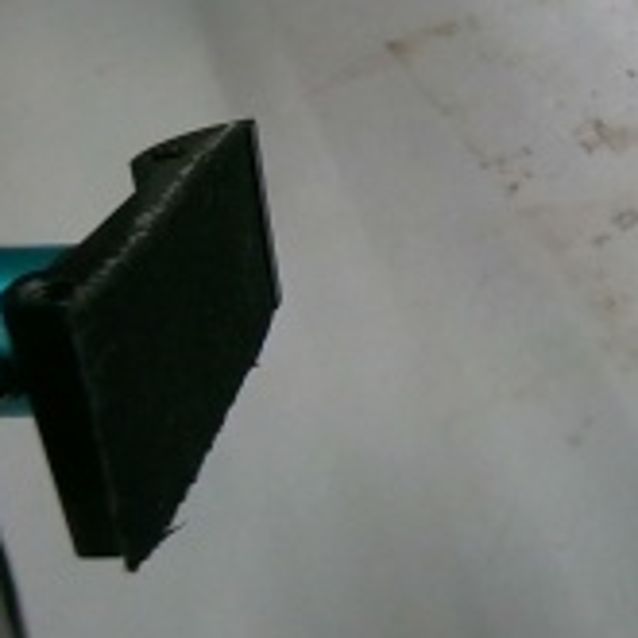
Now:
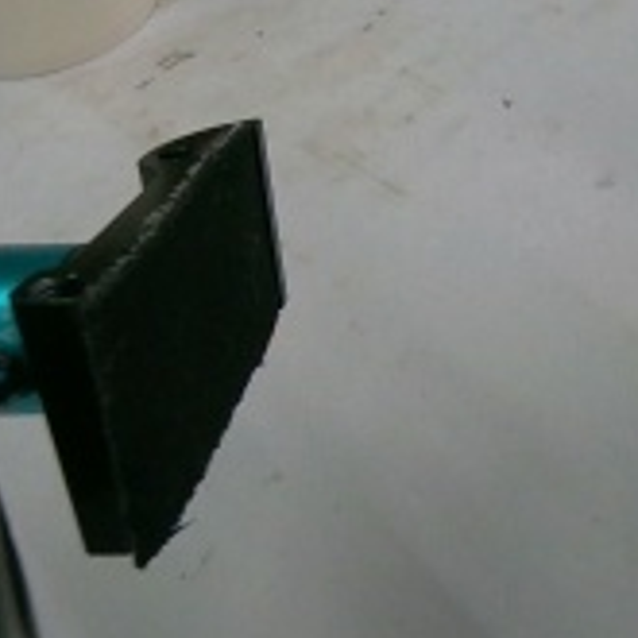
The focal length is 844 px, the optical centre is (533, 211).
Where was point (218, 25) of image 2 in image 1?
out of view
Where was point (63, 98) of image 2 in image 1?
[523, 231]
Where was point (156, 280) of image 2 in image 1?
on the gripper
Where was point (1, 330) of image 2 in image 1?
on the gripper
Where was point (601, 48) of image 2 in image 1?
out of view
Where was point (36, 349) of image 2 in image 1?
on the gripper
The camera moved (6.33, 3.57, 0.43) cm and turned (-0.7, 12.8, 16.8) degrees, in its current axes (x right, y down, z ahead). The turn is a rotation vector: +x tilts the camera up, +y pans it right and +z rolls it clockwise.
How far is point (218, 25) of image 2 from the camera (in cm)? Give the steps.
In image 1: out of view, so can't triangulate
Depth ≈ 21.1 cm
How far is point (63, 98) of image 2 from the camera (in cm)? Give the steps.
In image 1: (523, 231)
Lens distortion: small
Corrected for the turn = (523, 231) rotated by (0.7, -12.8, -16.8) degrees = (338, 251)
Shift in x = 338 − 63 = 275 px
Pixels from centre = 338 − 533 = -195 px
Depth = (focal length × move right − pixels from centre × move ahead) / shift = (844 × 6.33 − (-195) × 0.43) / 275 = (5342.52 − (-83.85)) / 275 = 5426.37 / 275 = 19.7 cm
